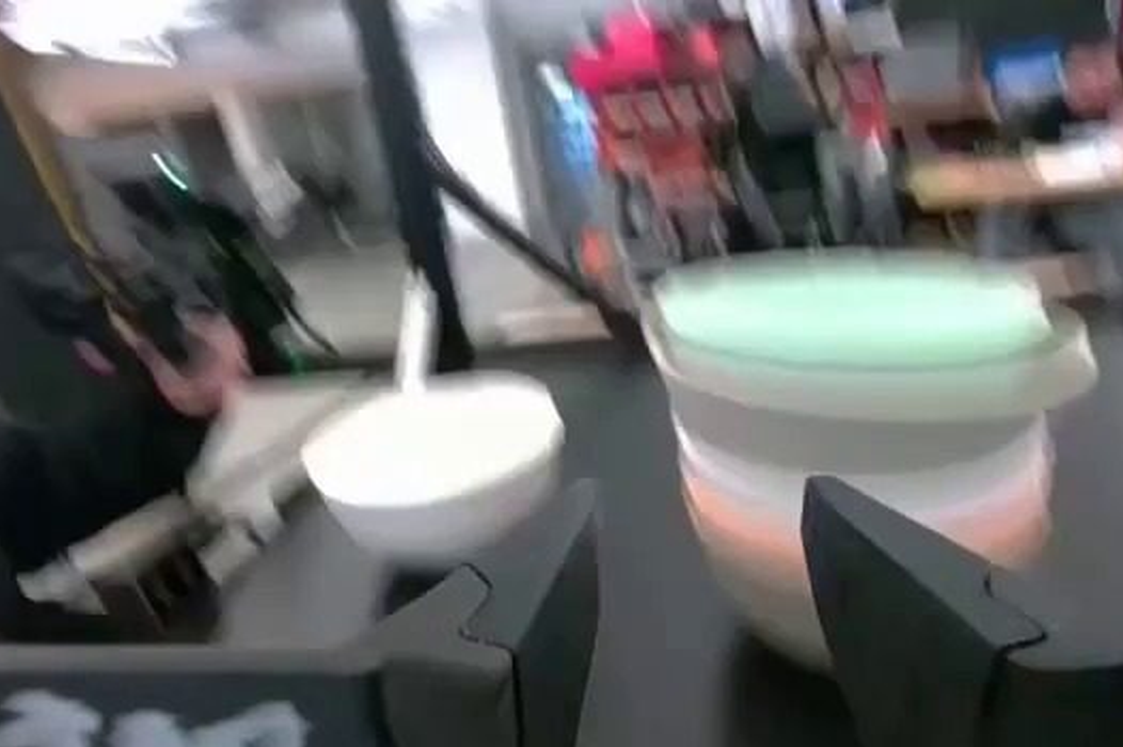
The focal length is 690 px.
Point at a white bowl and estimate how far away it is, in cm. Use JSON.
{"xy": [430, 466], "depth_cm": 47.4}
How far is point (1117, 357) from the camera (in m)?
0.581
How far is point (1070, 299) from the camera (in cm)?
72.0
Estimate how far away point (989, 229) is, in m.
2.548
